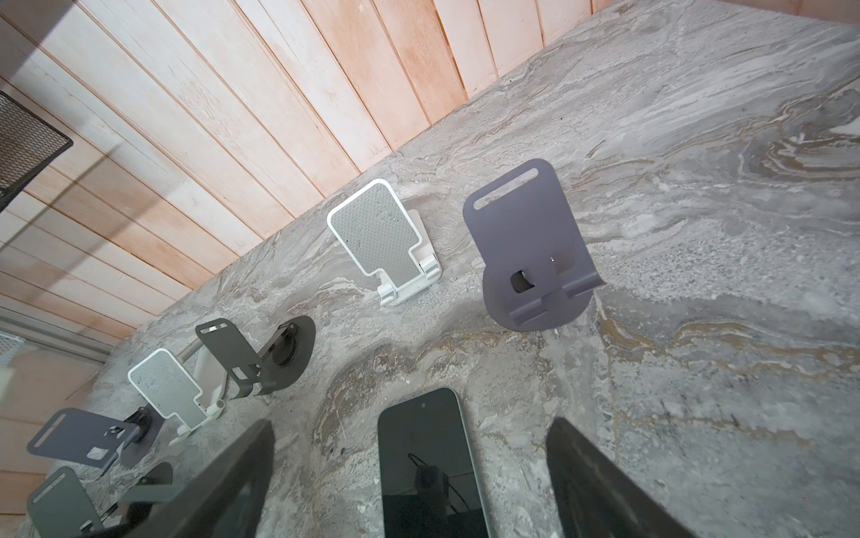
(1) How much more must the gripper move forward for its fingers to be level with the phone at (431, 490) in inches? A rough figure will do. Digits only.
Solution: 2
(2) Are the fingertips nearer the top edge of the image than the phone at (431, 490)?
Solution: yes
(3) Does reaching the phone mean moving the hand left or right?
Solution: right
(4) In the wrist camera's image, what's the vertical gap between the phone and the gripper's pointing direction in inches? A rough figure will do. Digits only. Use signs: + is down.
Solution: 5
